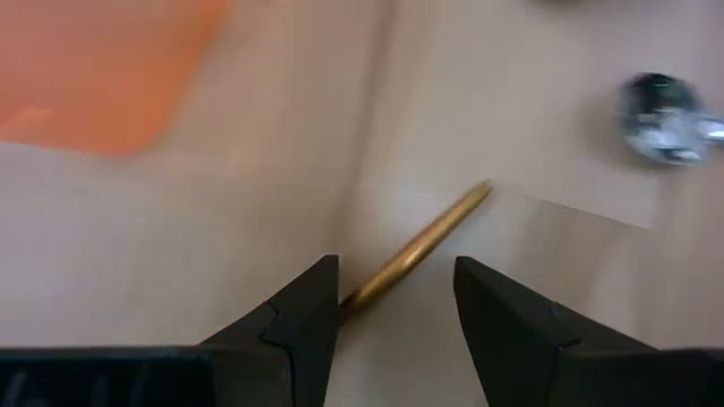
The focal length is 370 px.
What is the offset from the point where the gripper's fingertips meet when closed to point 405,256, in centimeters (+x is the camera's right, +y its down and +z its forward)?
(0.2, -0.4, 0.2)

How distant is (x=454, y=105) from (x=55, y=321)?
0.439ft

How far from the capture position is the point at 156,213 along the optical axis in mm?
107

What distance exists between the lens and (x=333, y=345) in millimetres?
94

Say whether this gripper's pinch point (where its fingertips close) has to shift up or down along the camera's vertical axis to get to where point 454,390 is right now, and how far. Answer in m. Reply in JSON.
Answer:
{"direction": "down", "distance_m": 0.036}

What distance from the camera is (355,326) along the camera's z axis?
10.9 cm

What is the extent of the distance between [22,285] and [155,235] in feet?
0.125

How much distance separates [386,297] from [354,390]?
28 millimetres

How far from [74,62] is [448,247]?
0.412 ft

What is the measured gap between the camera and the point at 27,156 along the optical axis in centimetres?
10.5

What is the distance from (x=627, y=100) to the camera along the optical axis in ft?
0.359

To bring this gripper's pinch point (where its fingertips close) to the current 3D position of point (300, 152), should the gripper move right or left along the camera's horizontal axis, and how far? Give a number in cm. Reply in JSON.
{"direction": "left", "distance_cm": 3.0}

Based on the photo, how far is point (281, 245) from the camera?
0.109 meters

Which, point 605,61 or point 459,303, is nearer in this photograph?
point 459,303

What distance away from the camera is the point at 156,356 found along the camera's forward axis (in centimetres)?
3.4

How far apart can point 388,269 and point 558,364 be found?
57mm

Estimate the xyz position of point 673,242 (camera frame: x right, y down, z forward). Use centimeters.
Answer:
(10.1, 1.2, 11.9)

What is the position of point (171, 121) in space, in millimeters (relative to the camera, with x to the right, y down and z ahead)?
(-58, -26, 110)

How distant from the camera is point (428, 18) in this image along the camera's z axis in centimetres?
11.9

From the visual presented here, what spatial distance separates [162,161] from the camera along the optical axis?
10.9cm

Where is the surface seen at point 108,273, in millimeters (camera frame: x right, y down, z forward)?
(-74, 19, 105)

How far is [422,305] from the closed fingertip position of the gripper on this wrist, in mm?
13

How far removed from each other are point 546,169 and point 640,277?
46 millimetres
